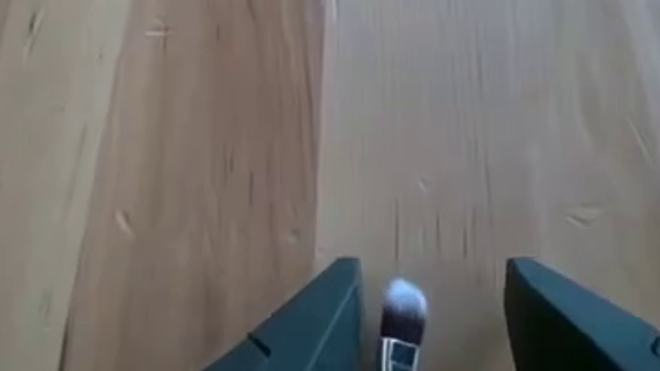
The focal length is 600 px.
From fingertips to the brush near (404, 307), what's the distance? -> 1.0 cm
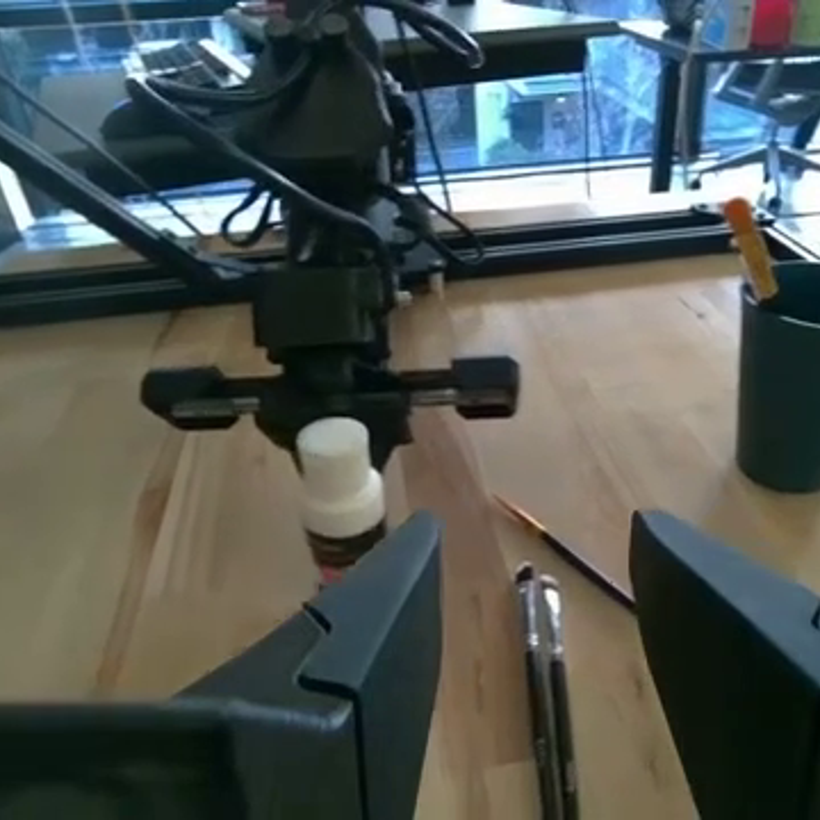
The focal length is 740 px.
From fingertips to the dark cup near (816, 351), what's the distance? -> 28.1 cm
